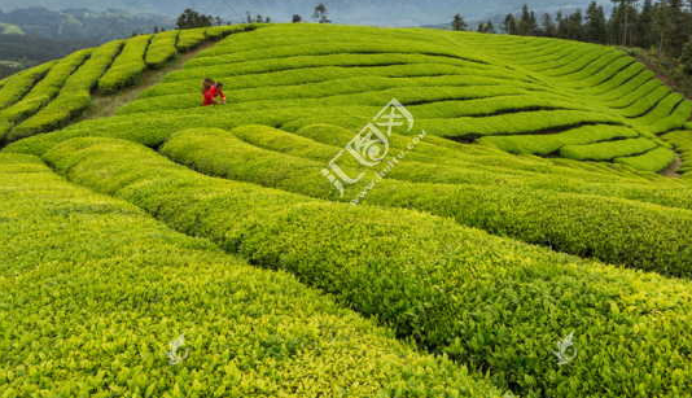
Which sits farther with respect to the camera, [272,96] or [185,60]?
[185,60]

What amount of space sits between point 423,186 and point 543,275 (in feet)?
24.8

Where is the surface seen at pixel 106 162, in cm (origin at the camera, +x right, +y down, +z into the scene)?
(-1079, -175, 2168)

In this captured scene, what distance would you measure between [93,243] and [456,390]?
8.62 m

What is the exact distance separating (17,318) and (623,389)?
29.1ft

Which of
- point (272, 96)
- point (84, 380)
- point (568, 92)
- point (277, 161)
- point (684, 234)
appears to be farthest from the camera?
point (568, 92)

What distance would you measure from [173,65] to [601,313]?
47048mm

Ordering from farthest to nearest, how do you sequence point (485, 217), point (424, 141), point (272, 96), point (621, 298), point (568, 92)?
1. point (568, 92)
2. point (272, 96)
3. point (424, 141)
4. point (485, 217)
5. point (621, 298)

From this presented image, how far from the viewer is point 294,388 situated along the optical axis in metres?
6.19

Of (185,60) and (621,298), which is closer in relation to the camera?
(621,298)

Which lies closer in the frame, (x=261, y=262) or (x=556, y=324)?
(x=556, y=324)

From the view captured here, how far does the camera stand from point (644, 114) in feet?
207

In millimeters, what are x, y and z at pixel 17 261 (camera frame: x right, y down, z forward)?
(-6721, 1212, 10159)

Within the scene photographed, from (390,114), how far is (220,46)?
84.4 feet

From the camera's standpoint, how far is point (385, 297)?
866 centimetres

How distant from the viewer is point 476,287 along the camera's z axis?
324 inches

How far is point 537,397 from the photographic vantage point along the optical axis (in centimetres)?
648

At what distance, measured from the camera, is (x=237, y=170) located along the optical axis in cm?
1983

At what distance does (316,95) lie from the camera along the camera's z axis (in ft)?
129

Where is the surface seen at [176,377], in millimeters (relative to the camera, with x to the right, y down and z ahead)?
(-2060, 2159, 6114)

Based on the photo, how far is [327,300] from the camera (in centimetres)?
877

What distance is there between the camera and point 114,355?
21.8 feet

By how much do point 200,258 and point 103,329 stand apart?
3.22 metres
